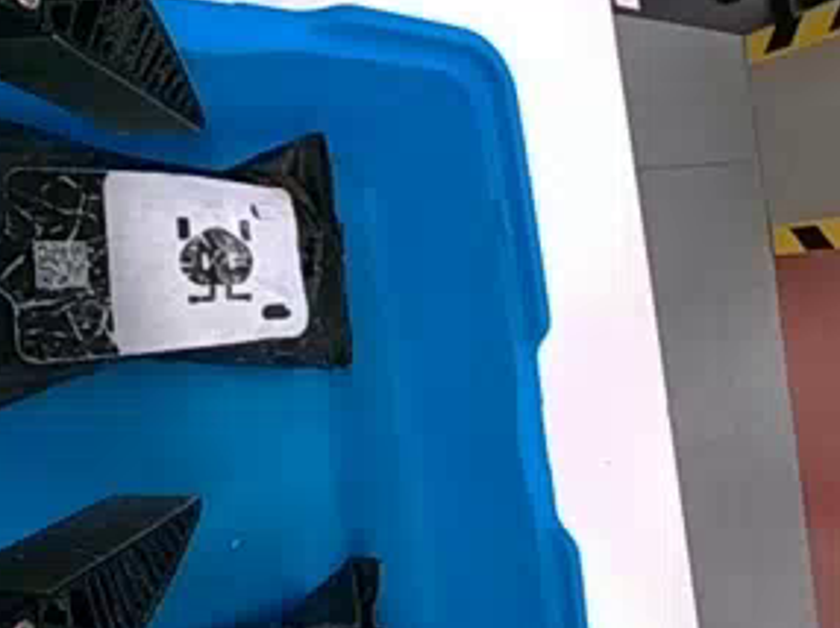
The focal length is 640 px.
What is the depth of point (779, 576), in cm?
205.6
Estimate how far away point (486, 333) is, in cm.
25.9
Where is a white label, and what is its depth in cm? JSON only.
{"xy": [204, 239], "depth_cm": 20.7}
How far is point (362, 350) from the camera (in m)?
0.282
